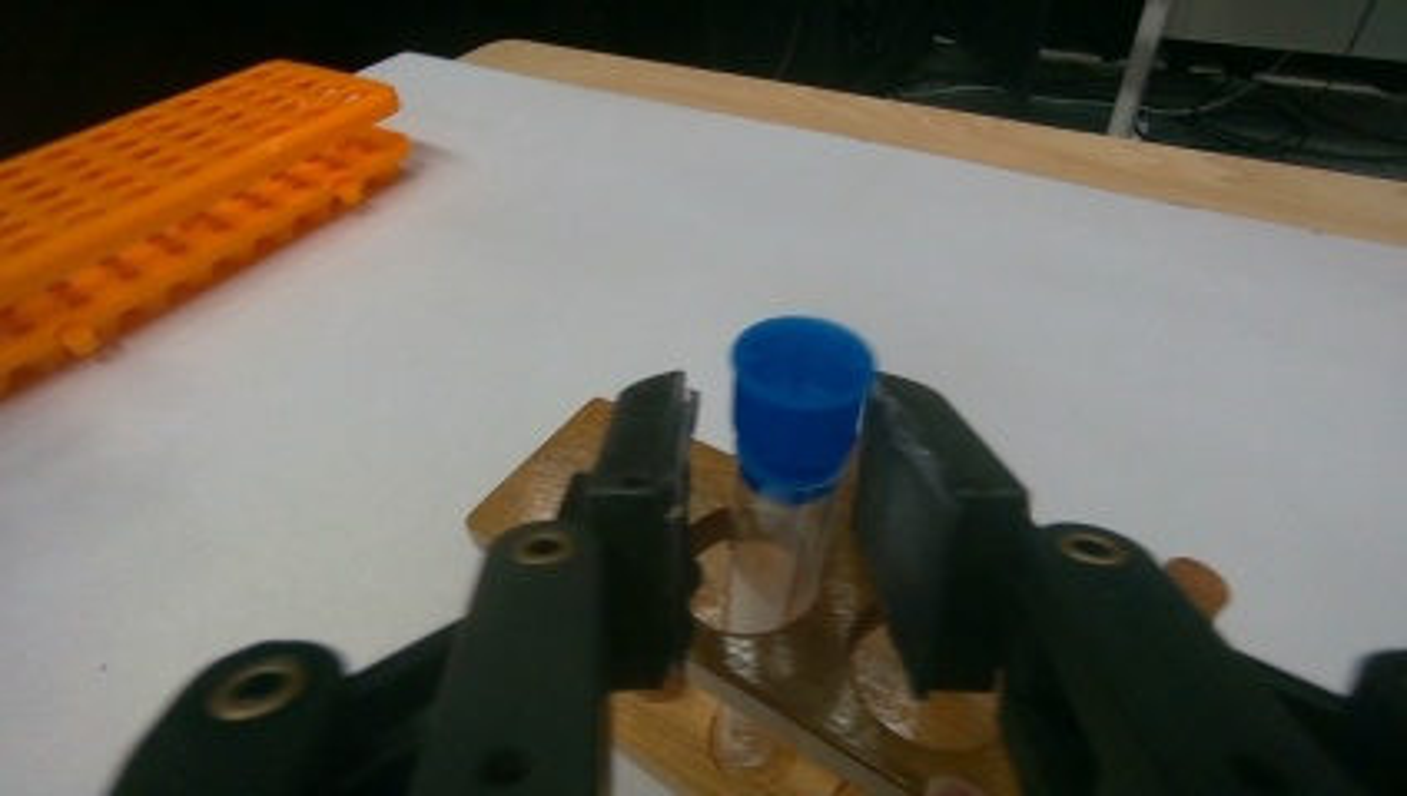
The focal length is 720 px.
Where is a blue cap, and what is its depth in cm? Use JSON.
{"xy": [804, 363], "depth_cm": 7.2}
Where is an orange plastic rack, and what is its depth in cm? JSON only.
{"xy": [154, 200], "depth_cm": 31.0}
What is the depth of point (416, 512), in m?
0.232
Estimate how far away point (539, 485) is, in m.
0.122
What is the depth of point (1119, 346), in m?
0.252
